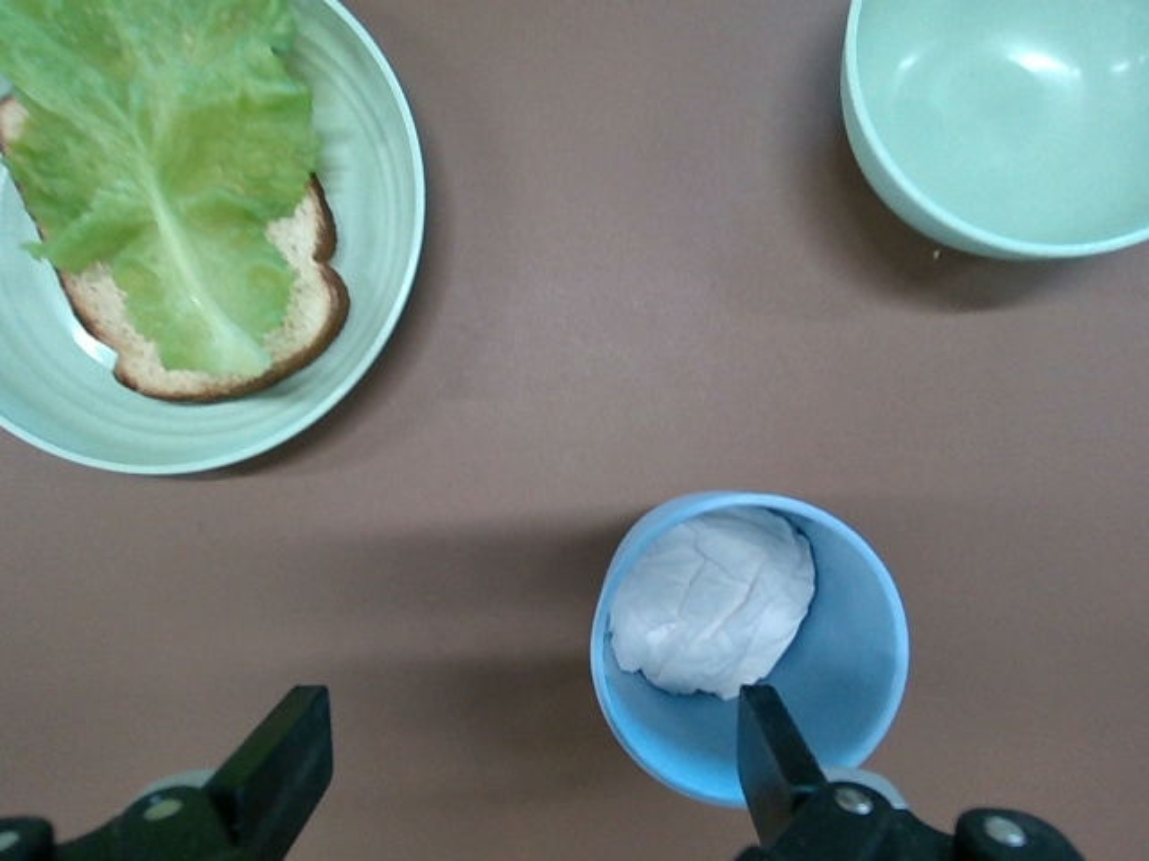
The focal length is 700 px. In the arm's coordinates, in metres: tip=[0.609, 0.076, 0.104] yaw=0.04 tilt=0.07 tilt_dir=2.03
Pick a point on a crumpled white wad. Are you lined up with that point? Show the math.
Crumpled white wad: pixel (713, 598)
Where the gripper would land: (563, 587)
Gap right in the picture ≈ 0.052 m
Gap up in the picture ≈ 0.007 m
Picture right, in the arm's axes = (cos(yaw), sin(yaw)) = (cos(0.04), sin(0.04)) = (0.999, 0.040)
Picture up, in the arm's axes = (-sin(yaw), cos(yaw)) = (-0.040, 0.999)
Move = gap right × picture right + gap up × picture up = 0.052 × (0.999, 0.040) + 0.007 × (-0.040, 0.999) = (0.052, 0.009) m
New position = tip + move = (0.609, 0.076) + (0.052, 0.009) = (0.661, 0.085) m
Length of the move = √(0.052² + 0.009²) = 0.053 m
Lined up (within 0.02 m)? 0.053 ≥ 0.02, so no
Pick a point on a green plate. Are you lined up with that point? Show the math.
Green plate: pixel (386, 216)
Where the gripper would land: (563, 587)
Gap right in the picture ≈ -0.065 m
Gap up in the picture ≈ 0.148 m
Picture right, in the arm's axes = (cos(yaw), sin(yaw)) = (cos(0.04), sin(0.04)) = (0.999, 0.040)
Picture up, in the arm's axes = (-sin(yaw), cos(yaw)) = (-0.040, 0.999)
Move = gap right × picture right + gap up × picture up = -0.065 × (0.999, 0.040) + 0.148 × (-0.040, 0.999) = (-0.071, 0.145) m
New position = tip + move = (0.609, 0.076) + (-0.071, 0.145) = (0.538, 0.221) m
Length of the move = √((-0.071)² + 0.145²) = 0.161 m
Lined up (within 0.02 m)? 0.161 ≥ 0.02, so no
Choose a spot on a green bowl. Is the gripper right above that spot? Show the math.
Green bowl: pixel (1004, 128)
Where the gripper would land: (563, 587)
Gap right in the picture ≈ 0.172 m
Gap up in the picture ≈ 0.175 m
Picture right, in the arm's axes = (cos(yaw), sin(yaw)) = (cos(0.04), sin(0.04)) = (0.999, 0.040)
Picture up, in the arm's axes = (-sin(yaw), cos(yaw)) = (-0.040, 0.999)
Move = gap right × picture right + gap up × picture up = 0.172 × (0.999, 0.040) + 0.175 × (-0.040, 0.999) = (0.165, 0.182) m
New position = tip + move = (0.609, 0.076) + (0.165, 0.182) = (0.774, 0.258) m
Length of the move = √(0.165² + 0.182²) = 0.246 m
Lined up (within 0.02 m)? 0.246 ≥ 0.02, so no
